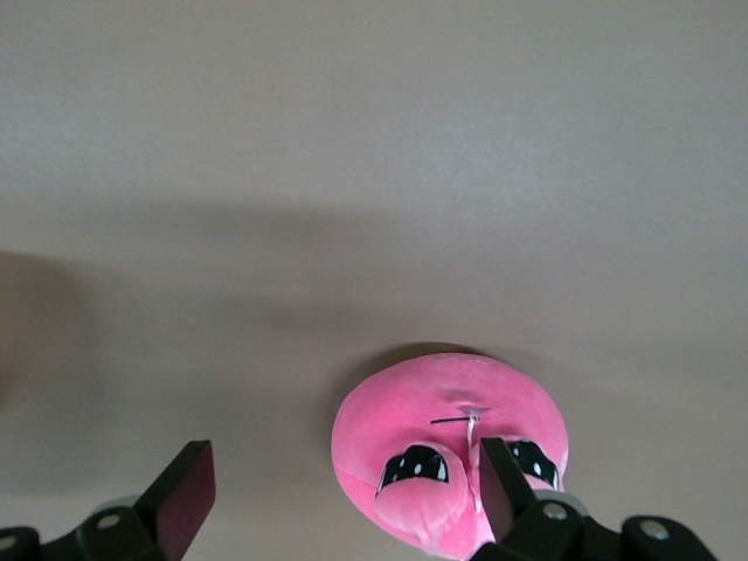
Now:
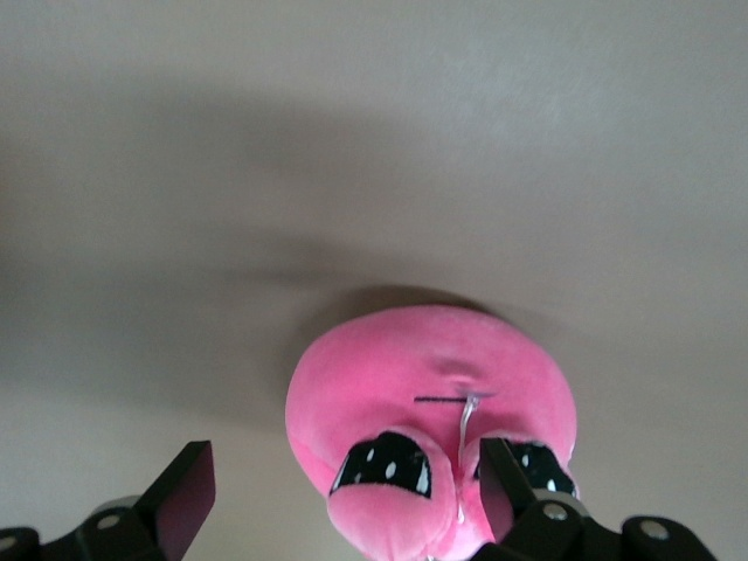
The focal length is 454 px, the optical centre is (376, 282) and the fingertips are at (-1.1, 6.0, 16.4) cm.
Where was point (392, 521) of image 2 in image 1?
[423, 500]
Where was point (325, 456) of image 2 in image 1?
[368, 478]
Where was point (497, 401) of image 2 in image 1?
[494, 416]
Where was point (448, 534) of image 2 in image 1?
[465, 510]
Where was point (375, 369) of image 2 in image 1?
[398, 405]
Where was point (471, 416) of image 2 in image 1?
[474, 428]
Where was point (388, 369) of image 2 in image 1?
[408, 403]
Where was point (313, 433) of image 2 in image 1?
[356, 462]
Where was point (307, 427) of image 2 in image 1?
[351, 458]
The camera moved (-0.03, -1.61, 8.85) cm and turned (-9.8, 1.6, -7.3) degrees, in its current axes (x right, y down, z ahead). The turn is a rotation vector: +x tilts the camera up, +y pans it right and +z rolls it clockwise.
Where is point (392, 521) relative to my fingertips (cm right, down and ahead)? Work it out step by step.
Match in image 1: (423, 500)
Lens distortion: small
With the camera's turn undone = (423, 500) rotated by (9.8, -1.6, 7.3) degrees = (386, 414)
Parallax in y = 414 − 521 = -107 px
Pixels from centre = 414 − 282 = 132 px
Depth = (focal length × move down − pixels from centre × move ahead) ÷ parallax = (454 × (-1.61) − 132 × 8.85) ÷ (-107) = (-730.94 − 1168.2) ÷ (-107) = -1899.14 ÷ (-107) = 17.7 cm
Right of the camera = (x − centre x) × depth ÷ focal length = (392 − 376) × 17.7 ÷ 454 = 0.6 cm
Down from the camera = (y − centre y) × depth ÷ focal length = (521 − 282) × 17.7 ÷ 454 = 9.3 cm
From the fingertips = (right, down, depth) − fingertips = (0.6, 9.3, 17.7) − (-1.1, 6.0, 16.4) = (1.7, 3.3, 1.3) cm
Between the fingers? no
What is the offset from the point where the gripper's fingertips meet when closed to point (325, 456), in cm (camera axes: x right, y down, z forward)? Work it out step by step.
Match in image 1: (368, 478)
Lens distortion: small
With the camera's turn undone = (368, 478) rotated by (9.8, -1.6, 7.3) degrees = (337, 389)
Parallax in y = 389 − 456 = -67 px
Pixels from centre = 389 − 282 = 107 px
Depth = (focal length × move down − pixels from centre × move ahead) ÷ parallax = (454 × (-1.61) − 107 × 8.85) ÷ (-67) = (-730.94 − 946.95) ÷ (-67) = -1677.89 ÷ (-67) = 25.0 cm
Right of the camera = (x − centre x) × depth ÷ focal length = (325 − 376) × 25.0 ÷ 454 = -2.8 cm
Down from the camera = (y − centre y) × depth ÷ focal length = (456 − 282) × 25.0 ÷ 454 = 9.6 cm
From the fingertips = (right, down, depth) − fingertips = (-2.8, 9.6, 25.0) − (-1.1, 6.0, 16.4) = (-1.7, 3.6, 8.6) cm
Between the fingers? no
